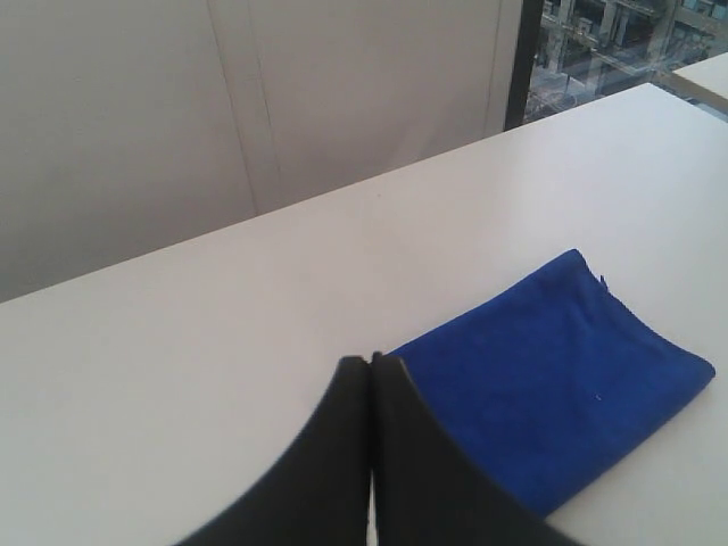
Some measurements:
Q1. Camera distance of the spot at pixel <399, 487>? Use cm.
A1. 7.2 centimetres

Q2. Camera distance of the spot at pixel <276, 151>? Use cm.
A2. 80.0 centimetres

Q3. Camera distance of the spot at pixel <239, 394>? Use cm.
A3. 52.6 centimetres

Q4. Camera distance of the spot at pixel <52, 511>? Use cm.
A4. 44.9 centimetres

